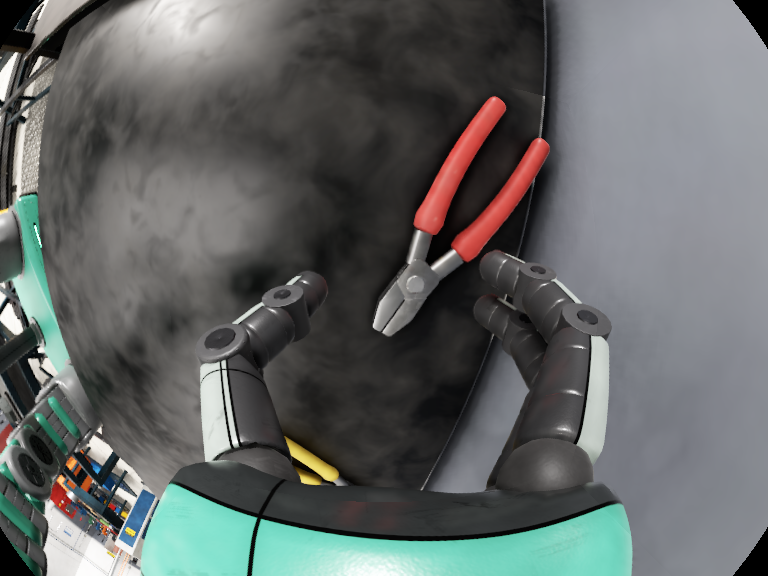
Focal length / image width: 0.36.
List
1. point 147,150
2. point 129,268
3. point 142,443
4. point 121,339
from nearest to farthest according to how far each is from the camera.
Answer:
1. point 147,150
2. point 129,268
3. point 121,339
4. point 142,443

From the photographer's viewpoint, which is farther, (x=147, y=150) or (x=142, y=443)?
(x=142, y=443)

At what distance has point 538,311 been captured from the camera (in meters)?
0.082

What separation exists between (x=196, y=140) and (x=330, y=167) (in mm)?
102

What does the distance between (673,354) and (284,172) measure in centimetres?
22.4

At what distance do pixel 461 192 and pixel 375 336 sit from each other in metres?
0.116

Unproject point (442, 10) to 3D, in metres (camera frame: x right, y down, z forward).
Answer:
(0.040, -0.190, 0.114)

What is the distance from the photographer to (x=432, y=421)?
233mm

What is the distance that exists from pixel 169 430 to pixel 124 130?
336 millimetres

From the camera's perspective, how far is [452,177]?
0.480 ft

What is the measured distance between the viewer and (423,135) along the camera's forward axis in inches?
5.88

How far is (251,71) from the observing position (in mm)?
125

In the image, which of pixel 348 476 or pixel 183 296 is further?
pixel 348 476

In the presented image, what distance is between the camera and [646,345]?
7.8cm

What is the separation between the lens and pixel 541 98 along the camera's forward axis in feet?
0.455

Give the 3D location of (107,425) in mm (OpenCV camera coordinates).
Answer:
(-469, 233, 246)

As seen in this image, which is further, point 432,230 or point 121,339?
point 121,339

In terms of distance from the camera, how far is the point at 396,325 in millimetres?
178

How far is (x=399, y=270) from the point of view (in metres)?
0.179

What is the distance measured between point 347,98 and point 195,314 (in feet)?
0.638

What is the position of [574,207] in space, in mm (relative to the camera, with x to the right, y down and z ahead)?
(119, -50, 136)

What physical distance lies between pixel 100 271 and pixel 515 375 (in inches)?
15.19

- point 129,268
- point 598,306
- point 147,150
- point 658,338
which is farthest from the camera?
point 129,268
